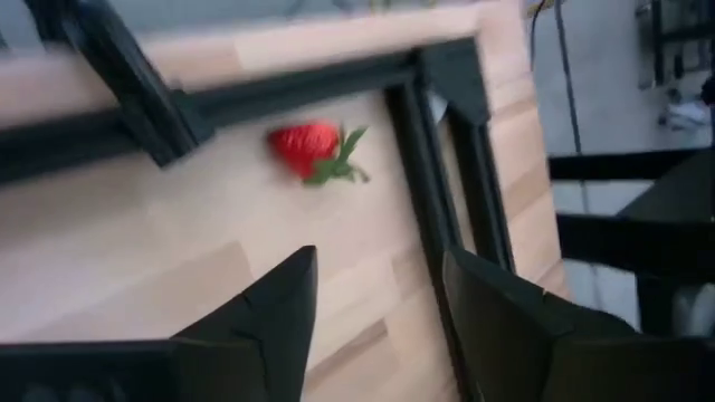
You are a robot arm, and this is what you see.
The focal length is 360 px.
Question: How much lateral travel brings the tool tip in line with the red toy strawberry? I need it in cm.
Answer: Left: 3.1 cm.

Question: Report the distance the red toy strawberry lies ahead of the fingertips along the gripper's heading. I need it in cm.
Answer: Approx. 7.4 cm.

